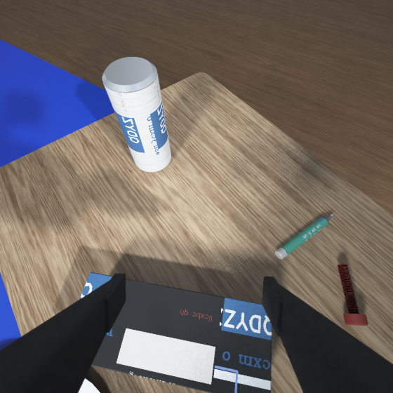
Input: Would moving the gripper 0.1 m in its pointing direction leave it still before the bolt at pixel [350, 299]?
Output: no
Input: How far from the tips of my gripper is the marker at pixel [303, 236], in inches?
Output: 6.9 in
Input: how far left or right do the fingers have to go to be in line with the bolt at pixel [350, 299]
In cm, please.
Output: right: 15.5 cm
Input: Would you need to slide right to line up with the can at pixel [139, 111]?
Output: no
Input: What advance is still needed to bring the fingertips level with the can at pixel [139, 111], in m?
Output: 0.112 m
